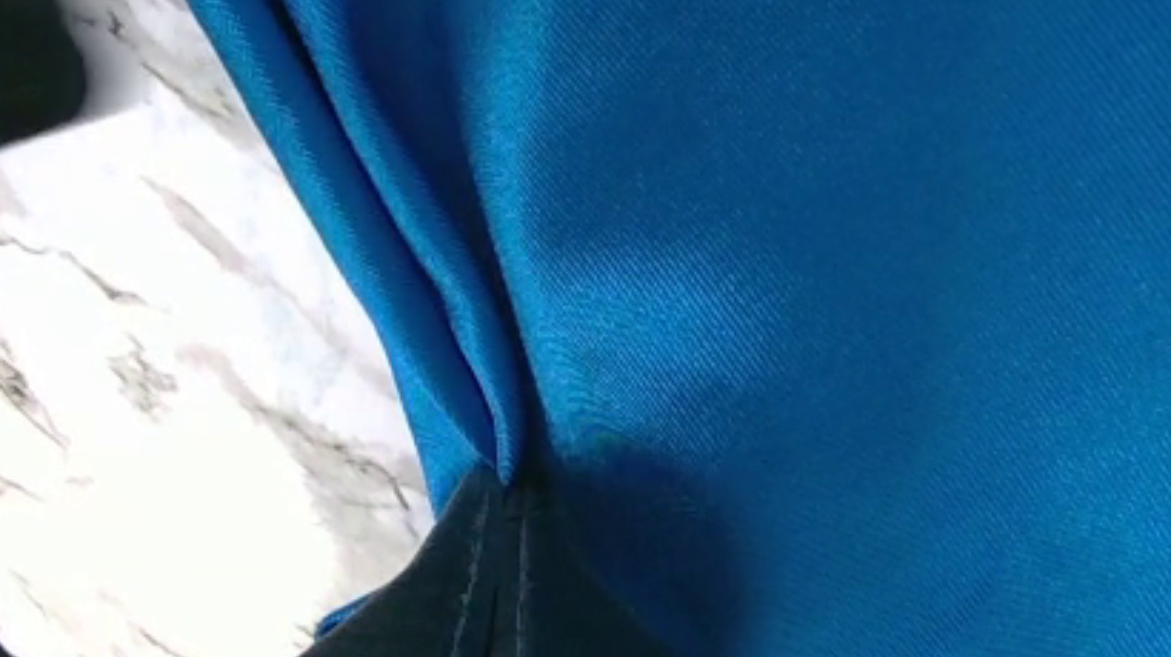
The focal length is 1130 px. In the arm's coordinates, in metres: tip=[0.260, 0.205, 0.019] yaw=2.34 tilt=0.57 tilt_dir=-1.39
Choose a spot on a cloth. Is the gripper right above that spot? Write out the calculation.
Cloth: at (858, 112)
Spot straight below the gripper: (519, 490)
Offset right in the image ≈ 0.037 m
Offset up in the image ≈ 0.059 m
Image right, in the arm's axes = (cos(yaw), sin(yaw)) = (cos(2.34), sin(2.34)) = (-0.696, 0.718)
Image up, in the arm's axes = (-sin(yaw), cos(yaw)) = (-0.718, -0.696)
Move = offset right × image right + offset up × image up = 0.037 × (-0.696, 0.718) + 0.059 × (-0.718, -0.696) = (-0.068, -0.014) m
New position = tip + move = (0.260, 0.205) + (-0.068, -0.014) = (0.192, 0.191) m
Length of the move = √((-0.068)² + (-0.014)²) = 0.069 m
Lined up (within 0.02 m)? 0.069 ≥ 0.02, so no
